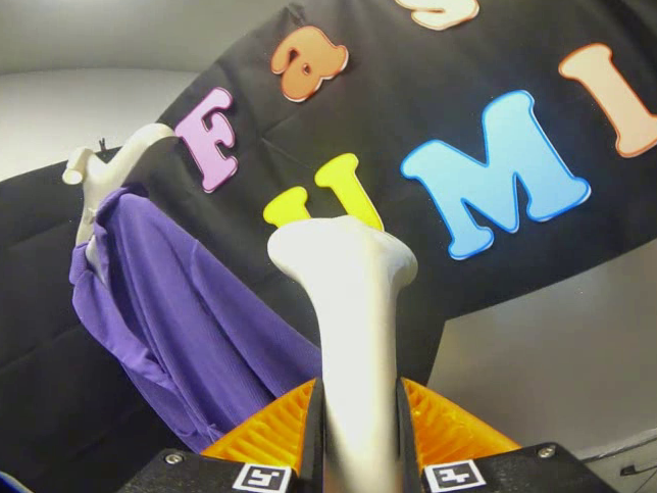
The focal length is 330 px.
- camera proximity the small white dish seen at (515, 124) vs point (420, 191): Can't see any small white dish.
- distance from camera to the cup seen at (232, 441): Not in the image.
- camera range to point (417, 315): 77.1 cm.
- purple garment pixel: (183, 317)
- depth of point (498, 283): 67.1 cm.
